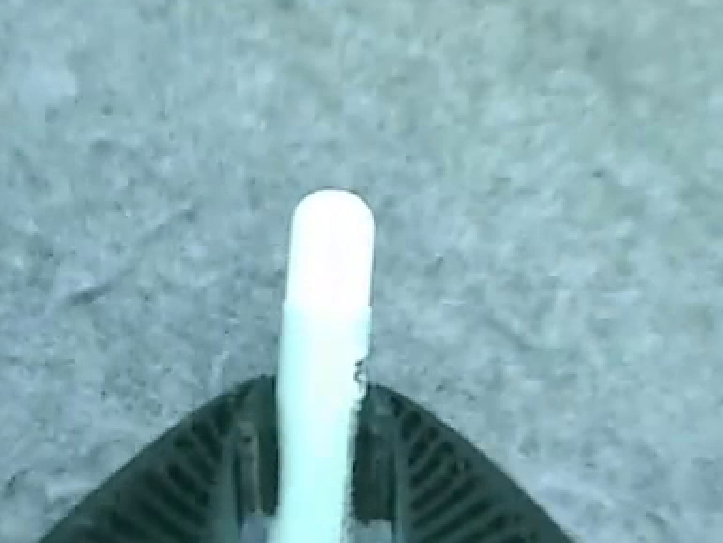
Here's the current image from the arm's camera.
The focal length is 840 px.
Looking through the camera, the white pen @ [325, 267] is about 5 in away.
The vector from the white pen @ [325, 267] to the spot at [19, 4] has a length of 3 in.
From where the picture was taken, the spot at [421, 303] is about 6 in away.
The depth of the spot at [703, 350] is 6 in.
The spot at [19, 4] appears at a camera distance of 6 in.
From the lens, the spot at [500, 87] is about 6 in away.
